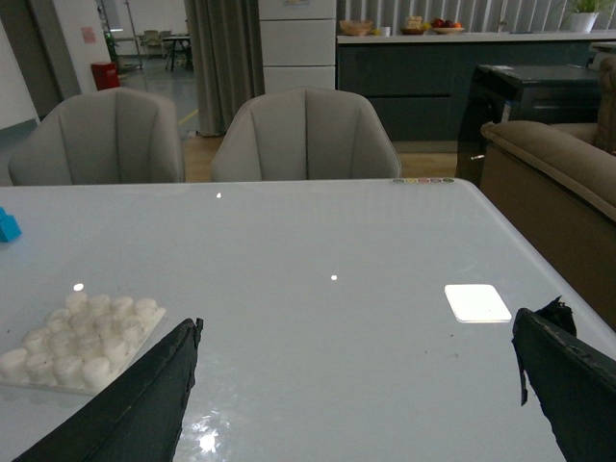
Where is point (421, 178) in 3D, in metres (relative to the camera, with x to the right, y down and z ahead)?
(0.253, -0.129, 0.860)

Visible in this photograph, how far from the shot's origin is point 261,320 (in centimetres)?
48.7

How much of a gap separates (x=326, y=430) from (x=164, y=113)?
849mm

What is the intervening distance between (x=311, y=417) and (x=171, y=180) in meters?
0.74

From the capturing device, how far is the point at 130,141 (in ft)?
3.21

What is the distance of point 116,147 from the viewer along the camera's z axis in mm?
999

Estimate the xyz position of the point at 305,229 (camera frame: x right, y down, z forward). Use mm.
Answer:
(-5, -11, 686)

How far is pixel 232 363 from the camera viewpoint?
0.43 meters

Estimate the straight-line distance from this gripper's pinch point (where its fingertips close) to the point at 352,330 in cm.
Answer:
38.5

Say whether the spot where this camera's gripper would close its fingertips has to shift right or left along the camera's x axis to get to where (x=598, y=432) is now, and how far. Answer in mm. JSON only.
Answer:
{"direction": "right", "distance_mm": 49}

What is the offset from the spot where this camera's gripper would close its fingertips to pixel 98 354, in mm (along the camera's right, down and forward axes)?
(-218, 97, 281)

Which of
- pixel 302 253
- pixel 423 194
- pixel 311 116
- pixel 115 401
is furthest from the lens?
pixel 311 116

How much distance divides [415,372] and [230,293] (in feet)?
0.87

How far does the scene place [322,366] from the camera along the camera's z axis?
424mm

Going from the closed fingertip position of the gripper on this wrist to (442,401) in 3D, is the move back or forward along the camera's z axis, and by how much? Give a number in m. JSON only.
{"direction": "forward", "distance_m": 0.283}

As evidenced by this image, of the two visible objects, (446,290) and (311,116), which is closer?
(446,290)

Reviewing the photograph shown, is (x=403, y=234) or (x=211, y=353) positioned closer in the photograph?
(x=211, y=353)

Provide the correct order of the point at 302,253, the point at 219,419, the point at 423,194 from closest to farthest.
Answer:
the point at 219,419 < the point at 302,253 < the point at 423,194

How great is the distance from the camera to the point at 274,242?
65.3 cm

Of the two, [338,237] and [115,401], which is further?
[338,237]

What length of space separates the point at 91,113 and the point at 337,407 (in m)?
0.96

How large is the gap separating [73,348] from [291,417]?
9.03 inches

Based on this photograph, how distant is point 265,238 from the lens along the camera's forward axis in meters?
0.66

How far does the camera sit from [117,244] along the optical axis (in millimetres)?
651

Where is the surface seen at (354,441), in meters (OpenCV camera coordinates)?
(0.043, 0.189, 0.351)

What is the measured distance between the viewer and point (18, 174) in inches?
39.38

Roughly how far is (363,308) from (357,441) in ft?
0.60
